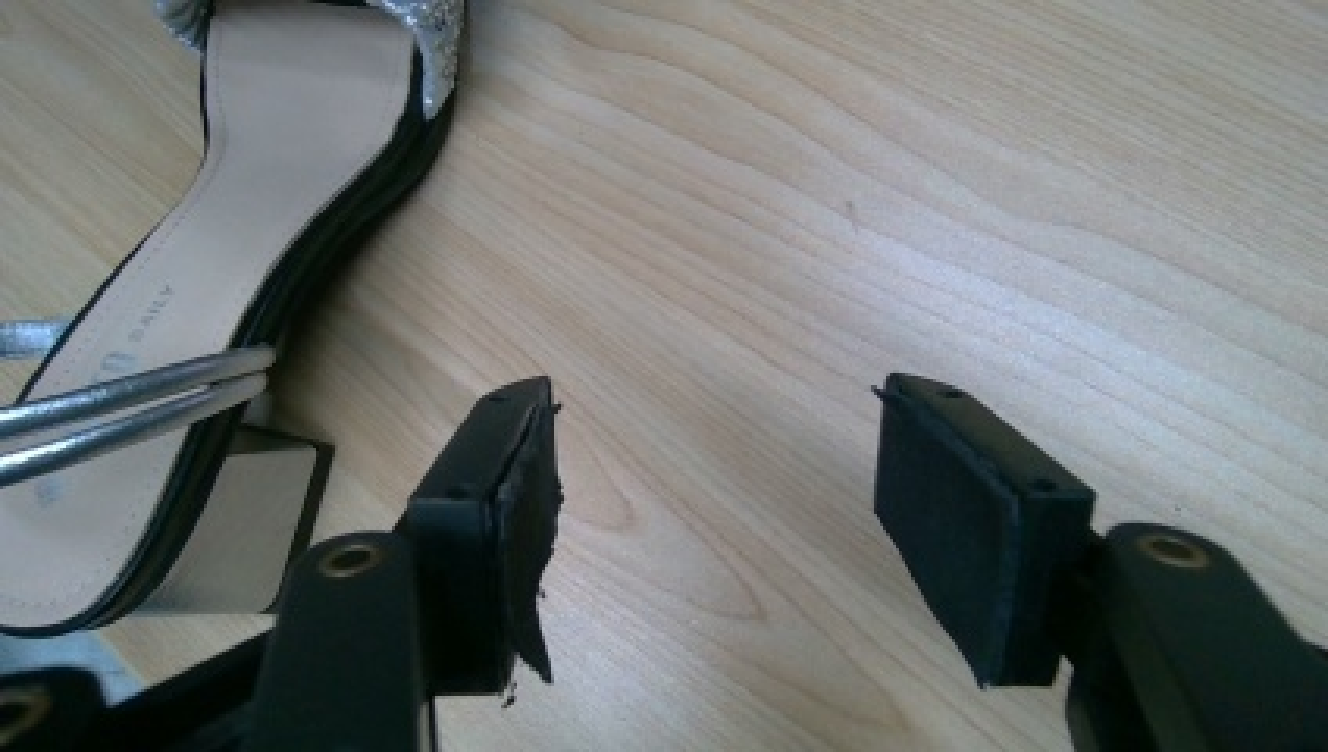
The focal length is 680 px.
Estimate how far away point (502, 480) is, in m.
0.08
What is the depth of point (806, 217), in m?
0.18
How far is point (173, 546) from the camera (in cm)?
14.7
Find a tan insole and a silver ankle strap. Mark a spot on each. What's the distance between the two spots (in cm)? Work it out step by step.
Tan insole: at (305, 64), depth ~ 20.5 cm
Silver ankle strap: at (192, 390), depth ~ 13.7 cm
Offset in the image plane ~ 9.9 cm
Depth offset = 20.5 - 13.7 = 6.8 cm
Distance = sqrt(offset in the image plane**2 + depth offset**2) = sqrt(9.9**2 + 6.8**2) = 12.0 cm
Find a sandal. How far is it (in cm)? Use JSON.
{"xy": [158, 496], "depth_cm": 14.4}
